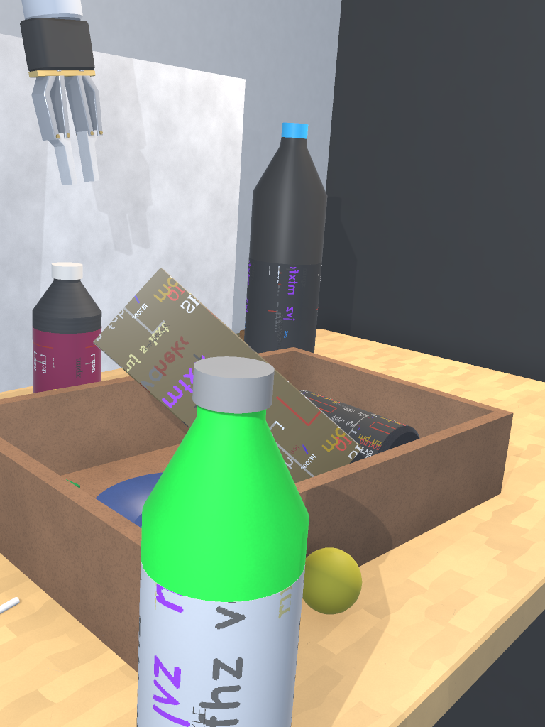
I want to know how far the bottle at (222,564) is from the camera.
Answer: 26.5 centimeters
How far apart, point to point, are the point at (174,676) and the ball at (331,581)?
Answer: 18.2 centimeters
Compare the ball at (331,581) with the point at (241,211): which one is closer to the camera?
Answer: The ball at (331,581)
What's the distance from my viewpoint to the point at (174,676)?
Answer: 28.1 centimeters
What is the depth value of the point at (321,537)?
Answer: 48.5 centimeters
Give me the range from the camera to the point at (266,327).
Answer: 88.8 centimeters
